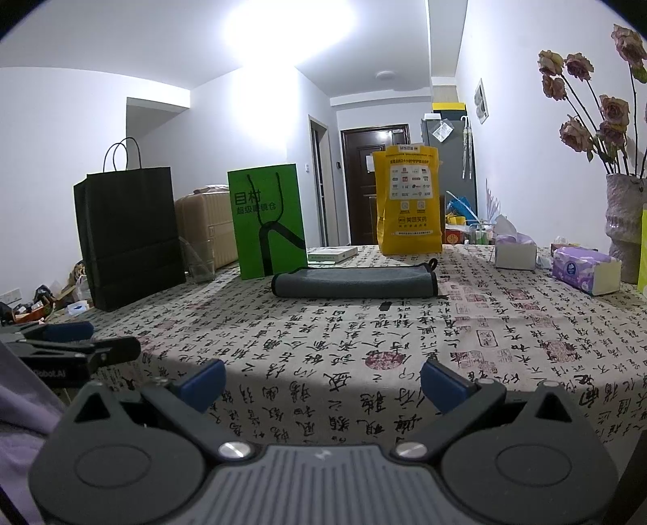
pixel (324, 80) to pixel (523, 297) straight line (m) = 4.43
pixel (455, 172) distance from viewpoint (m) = 2.95
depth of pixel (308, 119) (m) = 3.57
